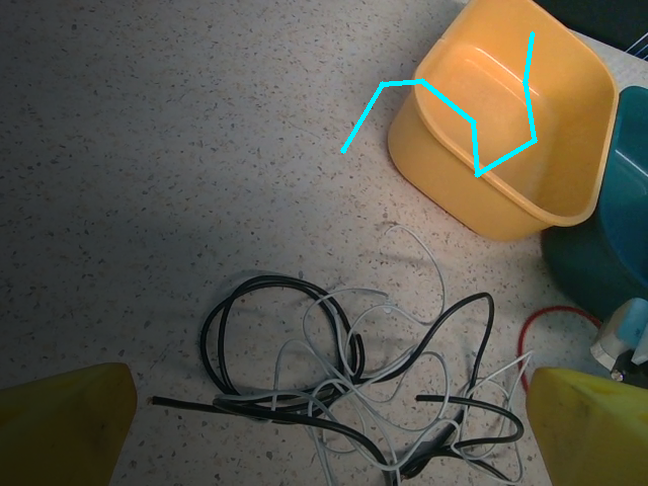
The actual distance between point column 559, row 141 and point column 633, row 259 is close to 5 inches.
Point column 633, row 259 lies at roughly 15 inches from the camera.
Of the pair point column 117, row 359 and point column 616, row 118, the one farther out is point column 616, row 118.
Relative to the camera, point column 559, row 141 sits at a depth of 15 inches.
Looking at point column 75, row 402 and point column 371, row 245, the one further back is point column 371, row 245.
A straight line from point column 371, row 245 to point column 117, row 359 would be 7 inches long.
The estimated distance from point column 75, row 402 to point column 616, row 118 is 17 inches.
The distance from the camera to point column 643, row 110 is 16 inches.
